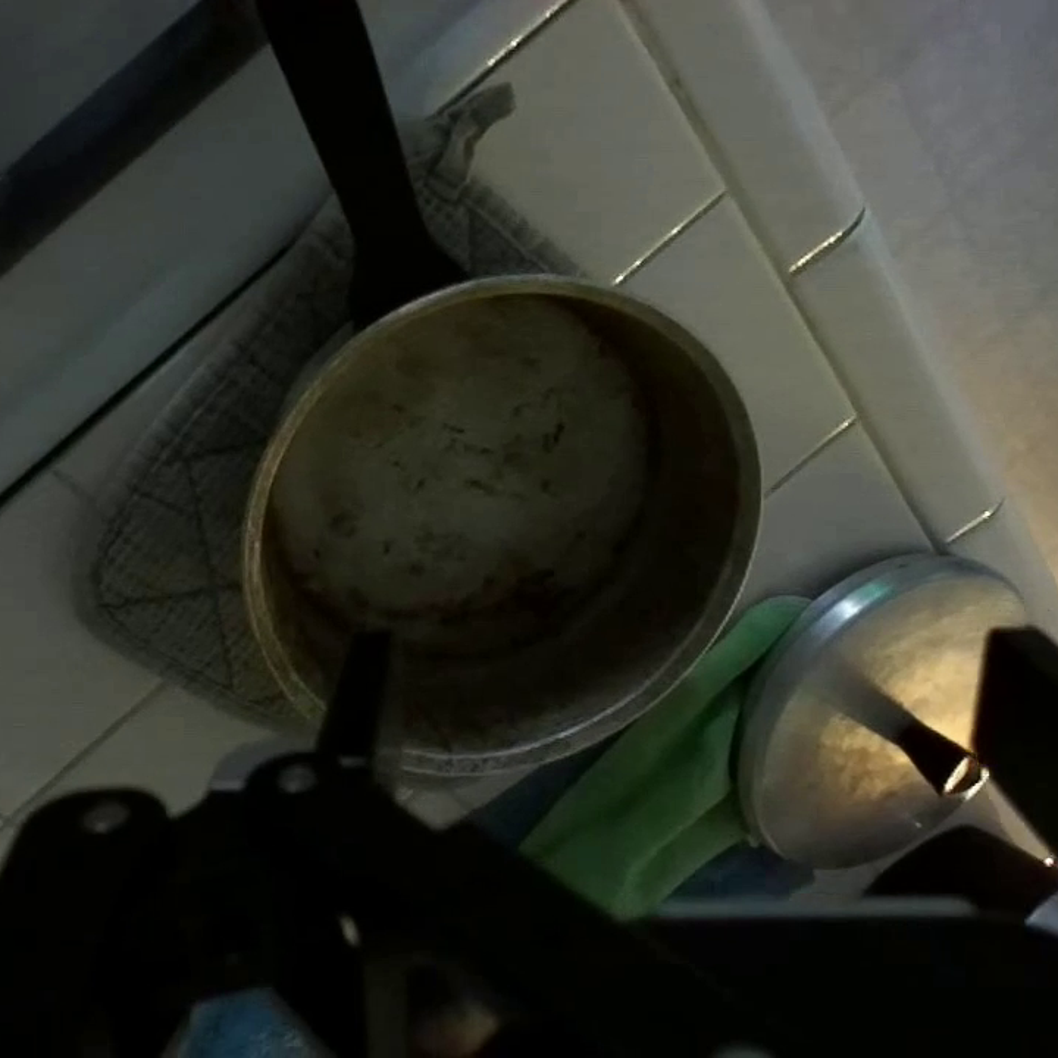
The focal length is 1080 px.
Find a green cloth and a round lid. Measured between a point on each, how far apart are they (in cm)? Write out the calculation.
Green cloth: pixel (645, 822), depth ≈ 42.7 cm
Round lid: pixel (829, 800), depth ≈ 46.2 cm
Offset in the image plane ≈ 8.4 cm
Depth offset = 46.2 − 42.7 = 3.5 cm
Straight-line distance = √(offset in the image plane² + depth offset²) = √(8.4² + 3.5²) = 9.1 cm
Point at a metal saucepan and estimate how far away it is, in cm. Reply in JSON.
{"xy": [498, 469], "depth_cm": 37.7}
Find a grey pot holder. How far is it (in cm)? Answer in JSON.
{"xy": [174, 566], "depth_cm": 36.2}
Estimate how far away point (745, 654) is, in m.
0.44
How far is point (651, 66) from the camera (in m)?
0.34
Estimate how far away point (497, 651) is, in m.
0.40
